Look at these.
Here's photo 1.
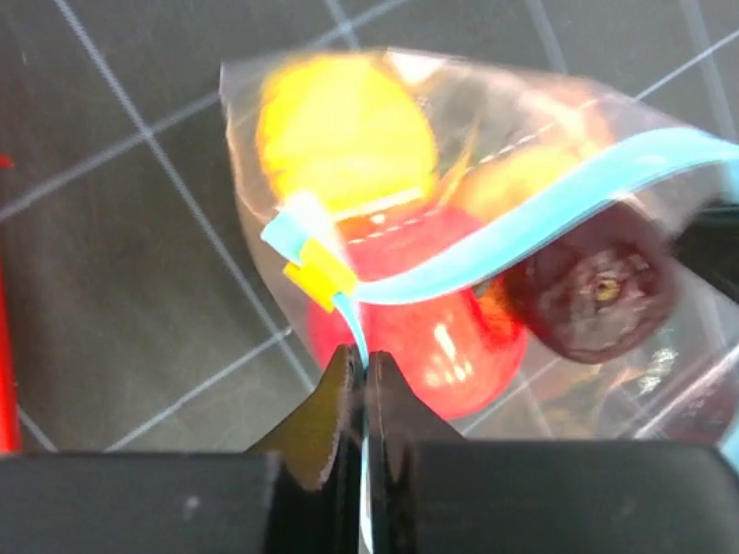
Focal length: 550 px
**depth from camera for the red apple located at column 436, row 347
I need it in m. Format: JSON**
{"value_m": 0.167}

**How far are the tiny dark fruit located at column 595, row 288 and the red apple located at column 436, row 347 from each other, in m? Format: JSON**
{"value_m": 0.051}

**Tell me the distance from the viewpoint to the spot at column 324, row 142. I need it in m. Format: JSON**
{"value_m": 0.213}

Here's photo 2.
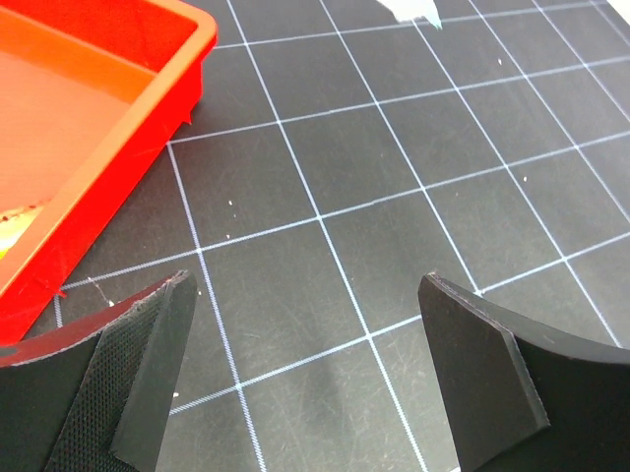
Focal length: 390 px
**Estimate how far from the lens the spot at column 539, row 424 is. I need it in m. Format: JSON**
{"value_m": 0.073}

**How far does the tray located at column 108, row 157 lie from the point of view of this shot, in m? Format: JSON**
{"value_m": 0.238}

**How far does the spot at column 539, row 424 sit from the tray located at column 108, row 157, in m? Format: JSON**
{"value_m": 0.253}

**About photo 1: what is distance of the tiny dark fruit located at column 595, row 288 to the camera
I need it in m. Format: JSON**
{"value_m": 0.164}

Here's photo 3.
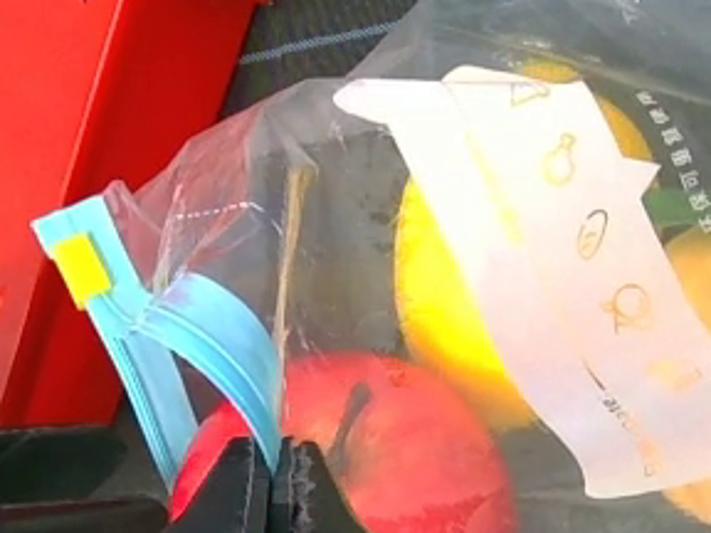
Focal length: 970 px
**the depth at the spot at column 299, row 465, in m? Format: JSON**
{"value_m": 0.128}

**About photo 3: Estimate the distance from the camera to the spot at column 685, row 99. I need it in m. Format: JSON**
{"value_m": 0.237}

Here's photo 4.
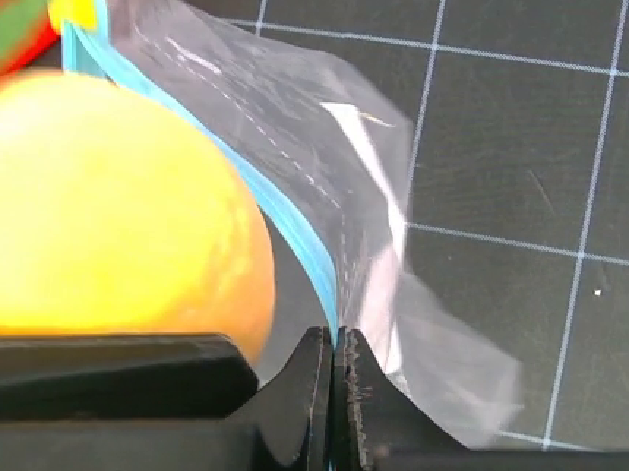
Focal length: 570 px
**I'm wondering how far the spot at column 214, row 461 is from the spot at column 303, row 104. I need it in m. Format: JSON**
{"value_m": 0.321}

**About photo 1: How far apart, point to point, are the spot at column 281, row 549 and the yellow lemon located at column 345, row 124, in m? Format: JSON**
{"value_m": 0.199}

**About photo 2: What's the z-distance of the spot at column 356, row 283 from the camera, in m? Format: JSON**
{"value_m": 0.318}

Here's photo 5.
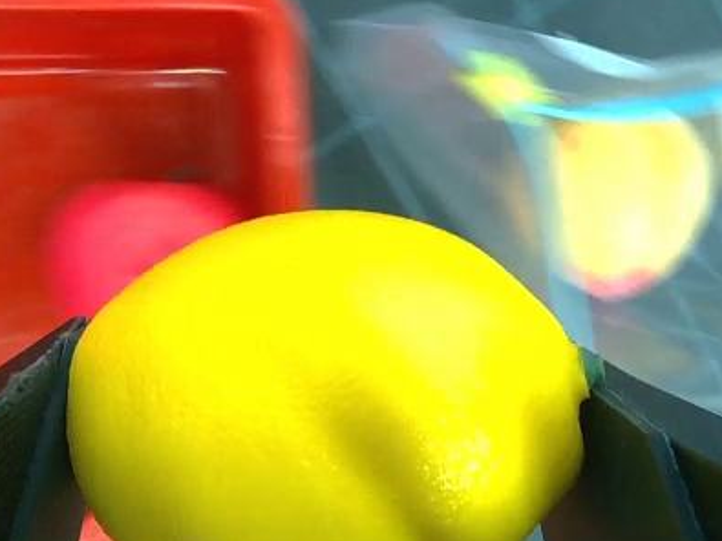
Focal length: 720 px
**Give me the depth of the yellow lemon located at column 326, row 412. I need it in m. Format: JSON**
{"value_m": 0.097}

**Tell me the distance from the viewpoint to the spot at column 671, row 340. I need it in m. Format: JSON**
{"value_m": 0.399}

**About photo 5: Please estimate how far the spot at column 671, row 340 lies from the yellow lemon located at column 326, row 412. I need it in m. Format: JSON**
{"value_m": 0.349}

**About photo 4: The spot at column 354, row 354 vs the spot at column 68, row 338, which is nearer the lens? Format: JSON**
{"value": "spot at column 68, row 338"}

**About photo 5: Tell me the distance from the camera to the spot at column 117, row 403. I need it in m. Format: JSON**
{"value_m": 0.103}

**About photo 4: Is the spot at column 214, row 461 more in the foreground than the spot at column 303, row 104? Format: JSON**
{"value": true}

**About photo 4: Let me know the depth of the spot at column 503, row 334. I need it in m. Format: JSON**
{"value_m": 0.321}

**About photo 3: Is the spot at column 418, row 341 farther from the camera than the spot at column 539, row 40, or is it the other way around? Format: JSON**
{"value": "spot at column 539, row 40"}

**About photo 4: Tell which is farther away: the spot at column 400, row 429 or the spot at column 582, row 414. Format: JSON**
{"value": "spot at column 582, row 414"}

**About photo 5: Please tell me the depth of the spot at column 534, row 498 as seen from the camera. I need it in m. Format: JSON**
{"value_m": 0.103}

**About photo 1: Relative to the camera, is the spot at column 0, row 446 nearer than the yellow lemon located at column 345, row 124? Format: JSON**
{"value": true}

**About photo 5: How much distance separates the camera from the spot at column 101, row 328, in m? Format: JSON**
{"value_m": 0.111}

